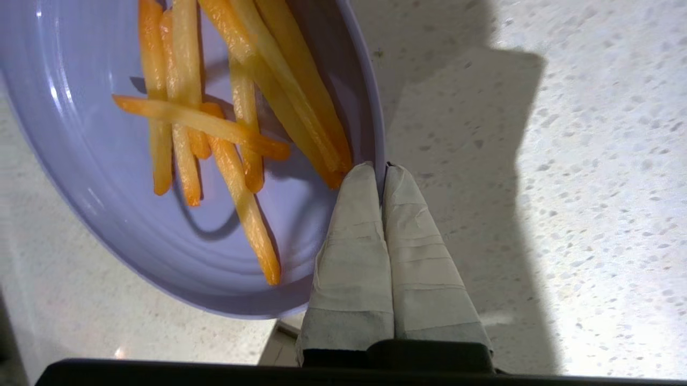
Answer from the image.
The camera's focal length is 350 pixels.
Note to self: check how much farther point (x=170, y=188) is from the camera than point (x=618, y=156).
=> around 0.044m
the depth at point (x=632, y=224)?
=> around 0.157m
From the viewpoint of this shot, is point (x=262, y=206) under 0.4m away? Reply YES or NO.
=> YES
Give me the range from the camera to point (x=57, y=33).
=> around 0.159m
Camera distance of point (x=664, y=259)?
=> around 0.161m
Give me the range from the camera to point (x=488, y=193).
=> around 0.166m
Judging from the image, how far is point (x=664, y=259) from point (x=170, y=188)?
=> around 0.250m
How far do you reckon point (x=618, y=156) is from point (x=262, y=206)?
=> around 0.162m
